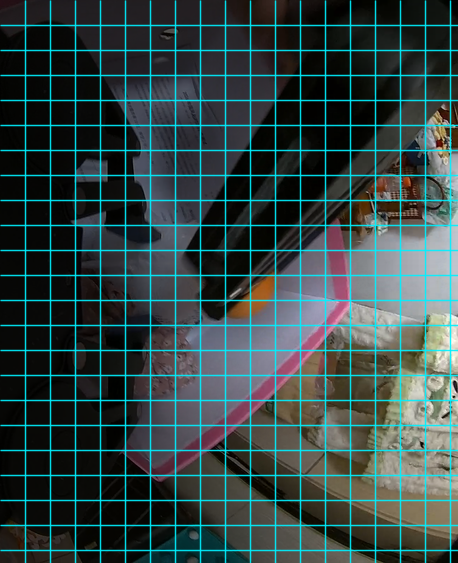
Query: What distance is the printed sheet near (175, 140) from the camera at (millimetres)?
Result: It's 207 millimetres away.
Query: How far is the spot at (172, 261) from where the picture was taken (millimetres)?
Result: That's 144 millimetres.
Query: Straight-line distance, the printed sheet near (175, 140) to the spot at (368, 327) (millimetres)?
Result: ~658 millimetres
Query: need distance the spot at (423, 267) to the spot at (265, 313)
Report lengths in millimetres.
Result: The distance is about 1065 millimetres.
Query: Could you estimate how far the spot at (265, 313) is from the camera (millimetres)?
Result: 237 millimetres.
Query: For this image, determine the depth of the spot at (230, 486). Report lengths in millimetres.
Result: Maybe 645 millimetres.
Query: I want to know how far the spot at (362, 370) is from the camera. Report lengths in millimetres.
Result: I'd estimate 1011 millimetres.
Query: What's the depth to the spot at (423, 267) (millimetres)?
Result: I'd estimate 865 millimetres.
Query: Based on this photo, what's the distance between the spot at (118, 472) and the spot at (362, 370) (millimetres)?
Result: approx 1064 millimetres
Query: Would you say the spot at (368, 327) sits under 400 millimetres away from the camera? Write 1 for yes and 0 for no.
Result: 0
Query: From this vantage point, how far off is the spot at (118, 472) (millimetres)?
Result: It's roughly 570 millimetres from the lens.
